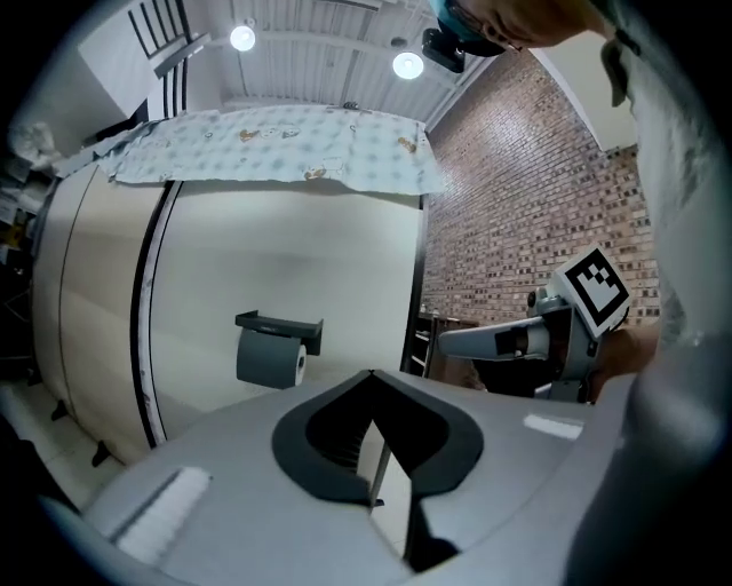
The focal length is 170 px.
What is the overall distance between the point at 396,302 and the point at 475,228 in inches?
91.56

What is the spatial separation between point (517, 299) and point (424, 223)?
1.659 meters

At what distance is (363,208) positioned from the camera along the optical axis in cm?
45.9

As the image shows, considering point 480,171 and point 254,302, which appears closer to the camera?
point 254,302

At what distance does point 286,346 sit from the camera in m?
0.309

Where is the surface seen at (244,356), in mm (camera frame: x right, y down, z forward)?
(-245, 133, 291)

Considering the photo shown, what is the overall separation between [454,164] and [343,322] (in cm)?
362.3

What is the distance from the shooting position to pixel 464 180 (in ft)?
7.557

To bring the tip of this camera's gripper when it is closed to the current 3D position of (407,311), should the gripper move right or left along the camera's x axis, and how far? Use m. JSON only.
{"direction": "right", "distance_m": 0.102}

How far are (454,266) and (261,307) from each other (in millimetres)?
2583

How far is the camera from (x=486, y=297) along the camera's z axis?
179.0 centimetres

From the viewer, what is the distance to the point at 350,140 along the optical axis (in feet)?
1.457

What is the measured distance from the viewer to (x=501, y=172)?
162.0 centimetres

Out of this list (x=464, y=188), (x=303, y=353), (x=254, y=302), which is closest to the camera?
(x=303, y=353)

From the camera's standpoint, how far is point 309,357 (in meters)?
0.418

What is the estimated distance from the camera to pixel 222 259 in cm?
41.0

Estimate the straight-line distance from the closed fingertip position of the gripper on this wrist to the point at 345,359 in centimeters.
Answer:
34.8

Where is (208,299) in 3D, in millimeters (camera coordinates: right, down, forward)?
(-459, 27, 398)

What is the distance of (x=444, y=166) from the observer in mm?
2854

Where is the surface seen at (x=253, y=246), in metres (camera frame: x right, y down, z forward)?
(-0.315, -0.121, 0.422)

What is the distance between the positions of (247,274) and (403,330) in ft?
1.473

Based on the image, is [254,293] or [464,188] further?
[464,188]

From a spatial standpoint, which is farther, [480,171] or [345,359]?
[480,171]

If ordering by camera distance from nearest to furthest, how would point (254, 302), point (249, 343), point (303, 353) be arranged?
point (249, 343), point (303, 353), point (254, 302)

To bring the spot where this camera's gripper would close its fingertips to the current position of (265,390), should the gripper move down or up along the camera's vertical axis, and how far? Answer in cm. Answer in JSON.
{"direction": "down", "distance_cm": 22.4}

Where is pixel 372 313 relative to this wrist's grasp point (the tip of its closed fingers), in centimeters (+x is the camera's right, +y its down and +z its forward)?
(0.6, 0.6, 33.2)

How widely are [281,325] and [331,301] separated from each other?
0.143m
